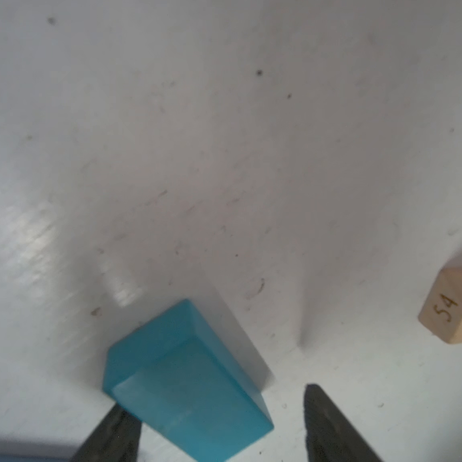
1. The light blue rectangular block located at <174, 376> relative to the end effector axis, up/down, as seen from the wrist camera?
2.2 centimetres up
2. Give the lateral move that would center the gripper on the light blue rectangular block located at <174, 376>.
0.8 centimetres to the left
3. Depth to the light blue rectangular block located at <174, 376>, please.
Approx. 7.4 centimetres
